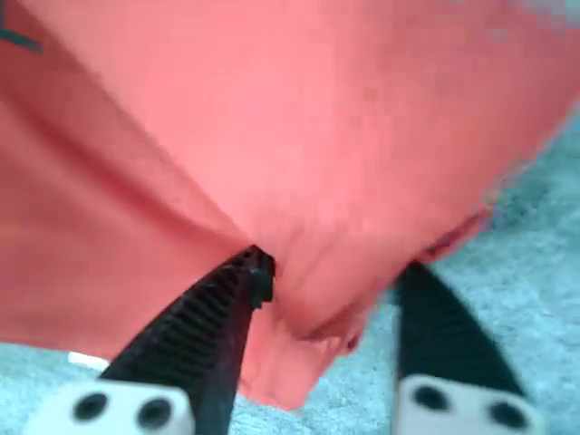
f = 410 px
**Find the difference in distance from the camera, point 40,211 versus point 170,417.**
67 mm.

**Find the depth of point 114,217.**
143 mm.

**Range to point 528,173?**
89 mm.

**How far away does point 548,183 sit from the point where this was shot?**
89 mm.

